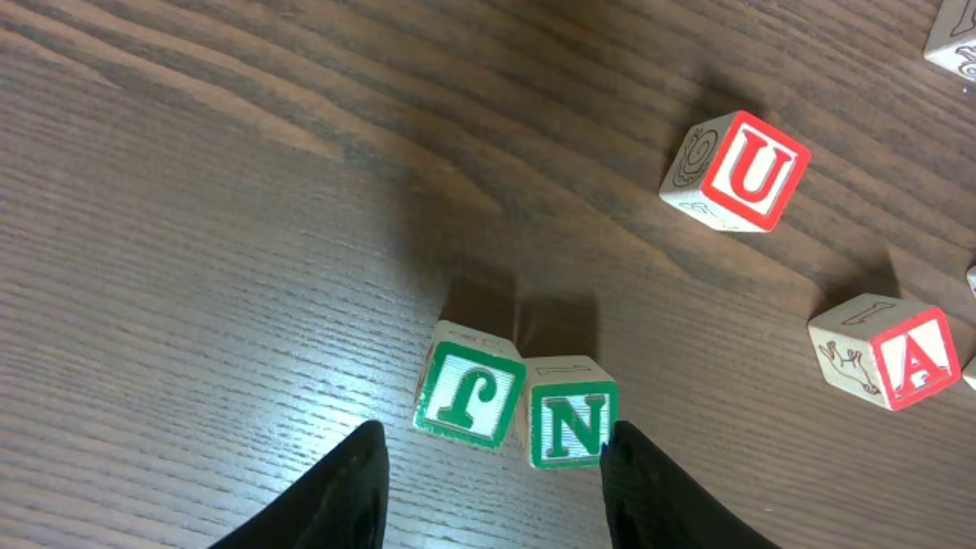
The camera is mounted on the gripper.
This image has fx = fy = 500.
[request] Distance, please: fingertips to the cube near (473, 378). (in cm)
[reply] 6.0
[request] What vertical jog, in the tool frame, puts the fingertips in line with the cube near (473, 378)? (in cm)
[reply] down: 2.5
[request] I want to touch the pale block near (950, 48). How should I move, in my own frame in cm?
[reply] right: 17.4; up: 6.8; forward: 13.4
